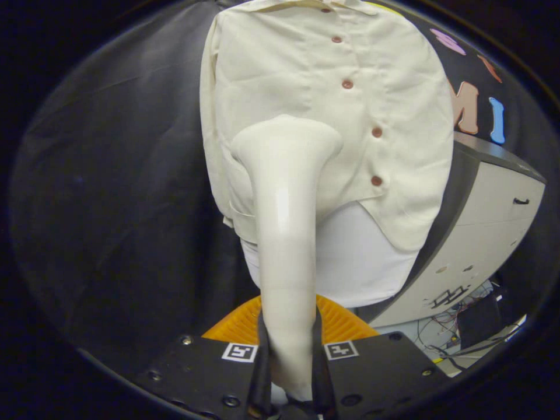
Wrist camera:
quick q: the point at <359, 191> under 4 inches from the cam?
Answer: No.
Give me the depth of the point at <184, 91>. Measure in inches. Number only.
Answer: 12.7
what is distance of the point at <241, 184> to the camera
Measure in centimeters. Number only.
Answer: 28.6
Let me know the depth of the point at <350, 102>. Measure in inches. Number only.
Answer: 7.7
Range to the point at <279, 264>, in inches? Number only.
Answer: 4.0
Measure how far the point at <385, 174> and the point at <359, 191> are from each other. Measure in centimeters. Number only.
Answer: 4.8
